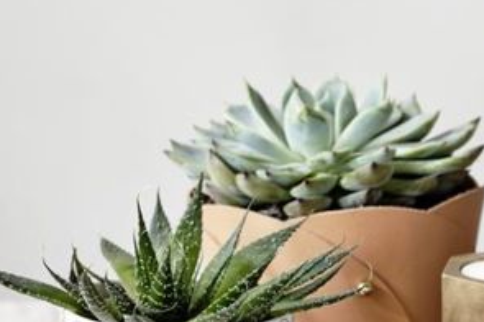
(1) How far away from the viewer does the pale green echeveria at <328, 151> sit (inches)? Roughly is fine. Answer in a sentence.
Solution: In camera coordinates, the pale green echeveria at <328, 151> has a depth of 47 inches.
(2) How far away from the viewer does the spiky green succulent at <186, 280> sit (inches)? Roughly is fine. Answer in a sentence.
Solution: In camera coordinates, the spiky green succulent at <186, 280> has a depth of 42 inches.
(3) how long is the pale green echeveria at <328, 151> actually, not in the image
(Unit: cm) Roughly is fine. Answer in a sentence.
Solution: The span of the pale green echeveria at <328, 151> along its longest direction is 15 centimeters.
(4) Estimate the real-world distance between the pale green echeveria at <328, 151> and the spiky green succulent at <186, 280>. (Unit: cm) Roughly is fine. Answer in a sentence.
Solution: distance from the pale green echeveria at <328, 151> to the spiky green succulent at <186, 280> is roughly 15 centimeters
